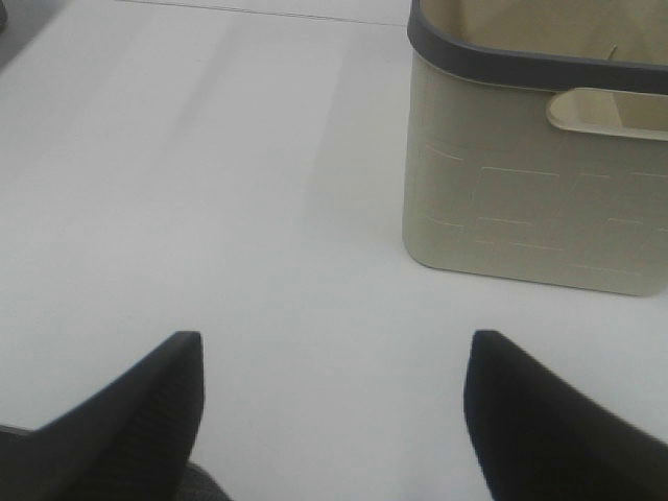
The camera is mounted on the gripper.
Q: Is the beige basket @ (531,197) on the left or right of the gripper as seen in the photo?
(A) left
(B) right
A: (B)
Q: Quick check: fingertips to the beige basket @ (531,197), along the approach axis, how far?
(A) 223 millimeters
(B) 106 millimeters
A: (A)
